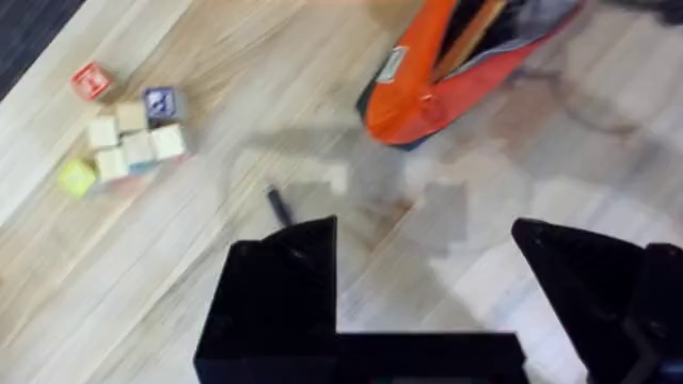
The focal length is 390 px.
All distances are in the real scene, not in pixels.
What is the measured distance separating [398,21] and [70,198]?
40.2 cm

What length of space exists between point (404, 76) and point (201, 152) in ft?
0.749

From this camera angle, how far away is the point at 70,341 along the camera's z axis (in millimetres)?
430

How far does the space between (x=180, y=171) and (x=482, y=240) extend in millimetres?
335

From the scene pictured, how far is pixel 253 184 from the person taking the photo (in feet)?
1.379

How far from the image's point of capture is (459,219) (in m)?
0.419

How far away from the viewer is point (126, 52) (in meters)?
0.416

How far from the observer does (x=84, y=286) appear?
42.7 centimetres

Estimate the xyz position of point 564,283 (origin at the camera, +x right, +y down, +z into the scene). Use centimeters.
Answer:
(9.6, 3.7, 16.5)

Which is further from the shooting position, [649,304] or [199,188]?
[199,188]

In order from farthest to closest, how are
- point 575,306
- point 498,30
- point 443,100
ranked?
point 498,30 → point 443,100 → point 575,306

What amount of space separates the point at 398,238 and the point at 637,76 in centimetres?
30.5

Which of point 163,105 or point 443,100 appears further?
point 163,105

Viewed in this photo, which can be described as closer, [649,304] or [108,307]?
[649,304]

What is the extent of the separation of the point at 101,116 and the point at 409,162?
317 mm

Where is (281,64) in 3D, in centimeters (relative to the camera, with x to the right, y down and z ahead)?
(-6.1, -14.0, 41.5)

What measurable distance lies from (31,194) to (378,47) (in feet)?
1.339

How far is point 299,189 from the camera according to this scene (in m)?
0.420

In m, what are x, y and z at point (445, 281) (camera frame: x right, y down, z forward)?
(0.116, 0.092, 0.421)

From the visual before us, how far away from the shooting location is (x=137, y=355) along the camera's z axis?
1.411ft

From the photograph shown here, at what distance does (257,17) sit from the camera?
0.414m

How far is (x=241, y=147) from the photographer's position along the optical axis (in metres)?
0.419

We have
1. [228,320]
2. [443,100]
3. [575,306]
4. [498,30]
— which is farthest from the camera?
[498,30]
